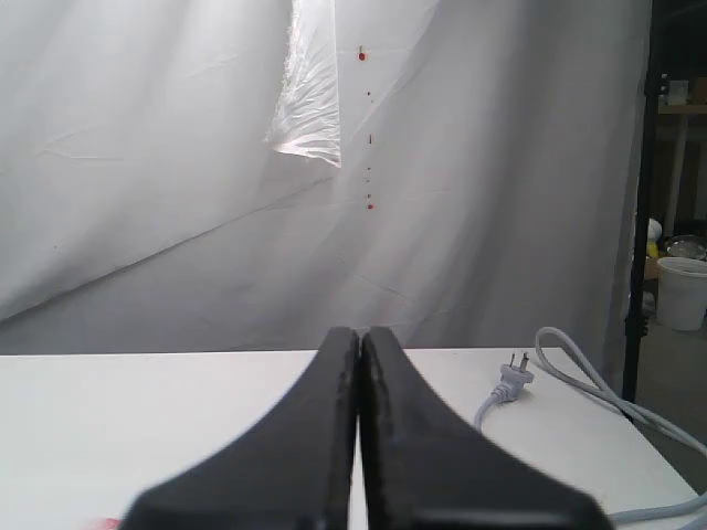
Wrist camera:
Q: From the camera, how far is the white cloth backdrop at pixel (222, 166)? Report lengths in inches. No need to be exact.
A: 37 inches.
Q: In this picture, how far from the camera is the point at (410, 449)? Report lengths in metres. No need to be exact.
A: 0.07 metres.
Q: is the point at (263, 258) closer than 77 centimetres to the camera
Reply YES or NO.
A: NO.
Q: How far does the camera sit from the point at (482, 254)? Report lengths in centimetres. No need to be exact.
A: 105 centimetres.
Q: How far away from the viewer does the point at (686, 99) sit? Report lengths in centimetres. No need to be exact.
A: 239 centimetres.
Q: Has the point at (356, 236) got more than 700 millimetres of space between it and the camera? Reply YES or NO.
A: YES.
